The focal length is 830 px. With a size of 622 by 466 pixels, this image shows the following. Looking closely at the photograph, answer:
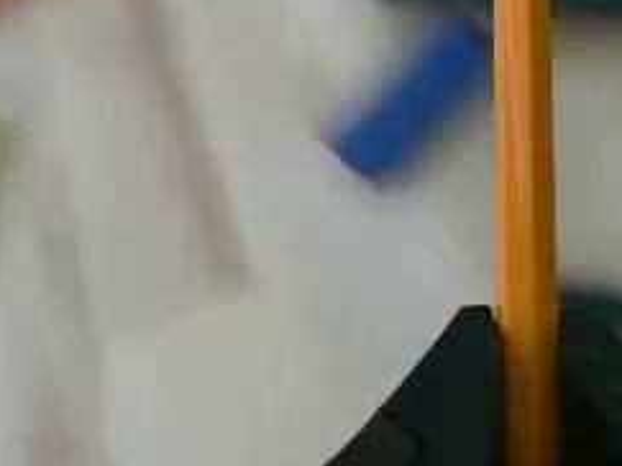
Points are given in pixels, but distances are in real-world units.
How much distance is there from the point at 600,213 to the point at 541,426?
0.10m

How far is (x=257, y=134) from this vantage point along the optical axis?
0.22 m

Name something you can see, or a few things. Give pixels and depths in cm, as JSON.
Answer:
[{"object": "orange pencil", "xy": [520, 218], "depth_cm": 9.1}]

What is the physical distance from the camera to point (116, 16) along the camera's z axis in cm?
25.8

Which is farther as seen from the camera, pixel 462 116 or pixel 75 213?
pixel 75 213

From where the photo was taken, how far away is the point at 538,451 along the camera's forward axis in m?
0.08

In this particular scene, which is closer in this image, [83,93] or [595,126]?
[595,126]

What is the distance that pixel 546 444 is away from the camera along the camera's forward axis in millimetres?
83

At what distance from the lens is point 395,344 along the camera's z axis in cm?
18.4

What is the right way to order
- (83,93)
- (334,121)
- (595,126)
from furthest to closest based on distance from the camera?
(83,93)
(334,121)
(595,126)

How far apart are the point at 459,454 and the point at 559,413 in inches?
0.86

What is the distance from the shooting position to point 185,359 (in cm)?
20.2

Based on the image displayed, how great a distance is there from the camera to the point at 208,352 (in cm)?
20.1

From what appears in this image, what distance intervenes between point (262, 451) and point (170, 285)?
0.05 m

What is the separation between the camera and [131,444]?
0.20m

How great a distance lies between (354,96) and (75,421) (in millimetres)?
103

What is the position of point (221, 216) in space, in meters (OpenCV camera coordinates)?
(-0.021, -0.004, 0.215)

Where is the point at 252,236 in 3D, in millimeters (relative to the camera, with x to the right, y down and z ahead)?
(-13, 1, 209)
